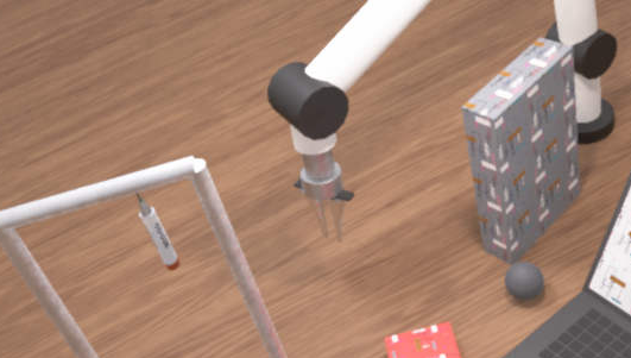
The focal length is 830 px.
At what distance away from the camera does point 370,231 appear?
56.19 inches

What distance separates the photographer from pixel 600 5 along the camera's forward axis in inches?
69.18

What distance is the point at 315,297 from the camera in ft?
4.419

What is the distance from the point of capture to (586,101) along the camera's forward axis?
141.9 cm

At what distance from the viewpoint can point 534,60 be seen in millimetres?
1183

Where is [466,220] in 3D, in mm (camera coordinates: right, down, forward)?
(251, 69, 1393)

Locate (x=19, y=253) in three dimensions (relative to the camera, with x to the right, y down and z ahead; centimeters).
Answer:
(-32.2, 8.1, 91.4)

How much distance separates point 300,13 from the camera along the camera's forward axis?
6.645ft

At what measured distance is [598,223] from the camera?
132.3 centimetres

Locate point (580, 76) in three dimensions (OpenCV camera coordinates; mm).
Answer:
(442, -170, 1386)

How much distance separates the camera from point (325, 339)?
50.46 inches

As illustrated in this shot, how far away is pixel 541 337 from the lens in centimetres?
118.1
